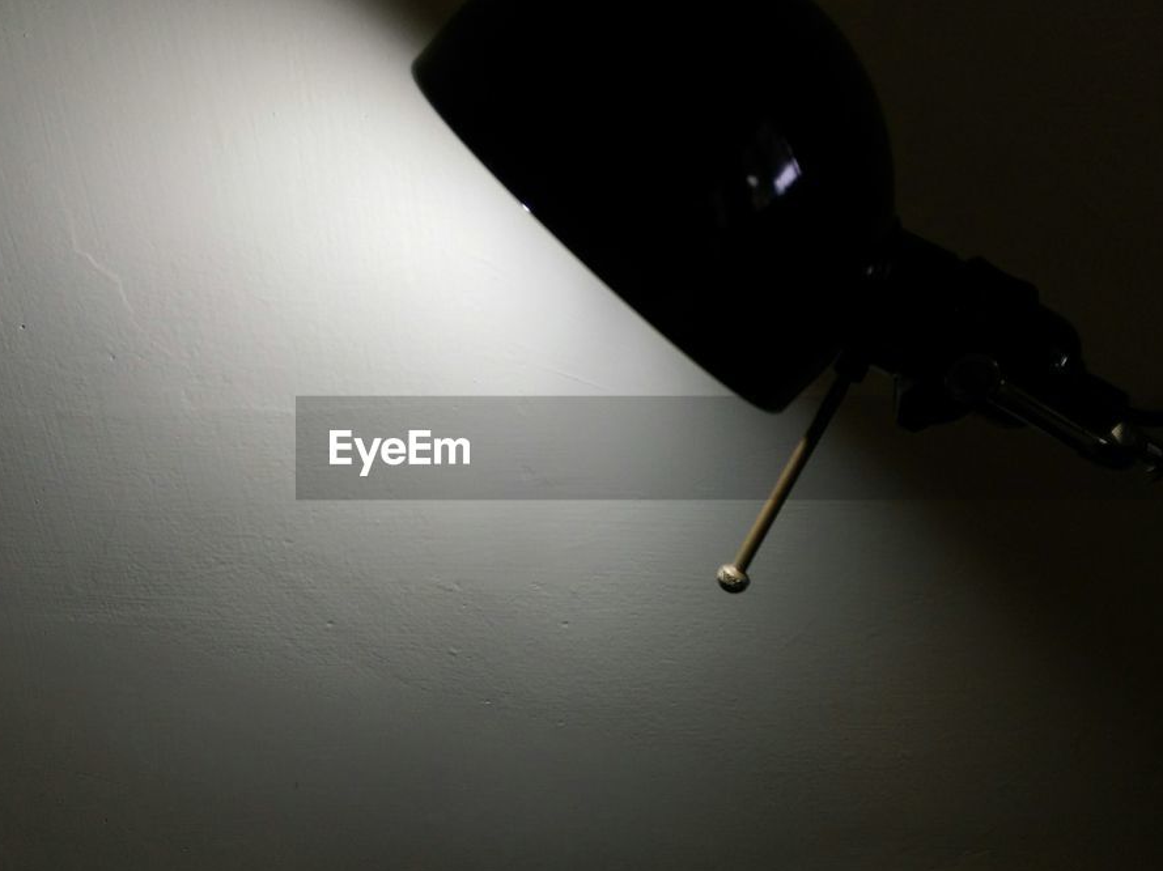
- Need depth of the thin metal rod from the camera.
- 326mm
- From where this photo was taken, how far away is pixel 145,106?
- 451mm
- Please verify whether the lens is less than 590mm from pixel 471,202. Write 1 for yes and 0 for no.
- 1
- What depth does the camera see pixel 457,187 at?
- 460mm
